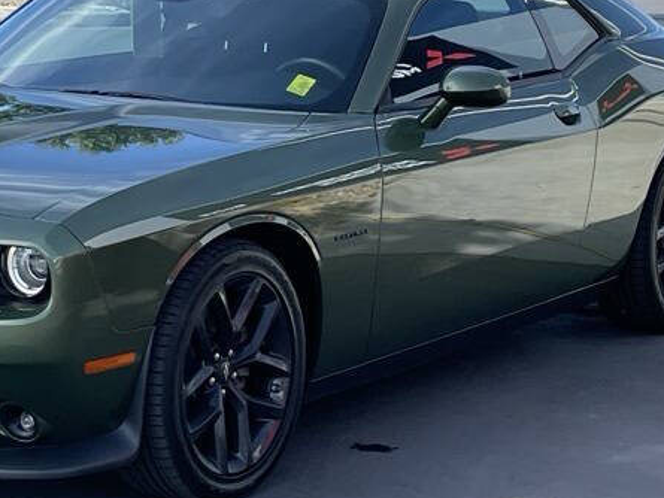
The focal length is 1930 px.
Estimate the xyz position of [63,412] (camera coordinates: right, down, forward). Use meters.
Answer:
(-0.65, 0.40, 4.68)

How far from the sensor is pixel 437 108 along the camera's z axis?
5.90 m

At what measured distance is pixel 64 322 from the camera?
457cm

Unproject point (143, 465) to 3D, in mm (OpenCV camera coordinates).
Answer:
(-484, 559, 4976)

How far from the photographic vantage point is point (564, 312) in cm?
716

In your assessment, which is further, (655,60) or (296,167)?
(655,60)

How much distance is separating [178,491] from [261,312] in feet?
1.79

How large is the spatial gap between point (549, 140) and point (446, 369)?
926mm

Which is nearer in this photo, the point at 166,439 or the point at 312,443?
the point at 166,439

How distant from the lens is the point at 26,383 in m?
4.61

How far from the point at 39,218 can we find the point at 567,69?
2.79 meters

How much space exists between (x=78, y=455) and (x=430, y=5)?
220cm

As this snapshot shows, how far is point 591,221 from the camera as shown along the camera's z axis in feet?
22.4

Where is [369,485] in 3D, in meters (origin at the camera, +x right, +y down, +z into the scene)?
(0.10, 0.66, 5.48)

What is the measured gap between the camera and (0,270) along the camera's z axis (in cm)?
465

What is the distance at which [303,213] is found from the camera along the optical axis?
5309 millimetres

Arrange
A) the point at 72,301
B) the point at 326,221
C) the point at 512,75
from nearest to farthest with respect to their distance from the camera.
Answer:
1. the point at 72,301
2. the point at 326,221
3. the point at 512,75

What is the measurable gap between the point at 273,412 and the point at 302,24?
1.38 m

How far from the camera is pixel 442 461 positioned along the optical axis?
18.9 ft

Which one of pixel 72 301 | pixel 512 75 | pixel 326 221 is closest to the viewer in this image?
pixel 72 301

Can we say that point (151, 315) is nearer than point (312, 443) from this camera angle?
Yes

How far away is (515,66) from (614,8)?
90 centimetres

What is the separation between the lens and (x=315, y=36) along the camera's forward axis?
602 cm
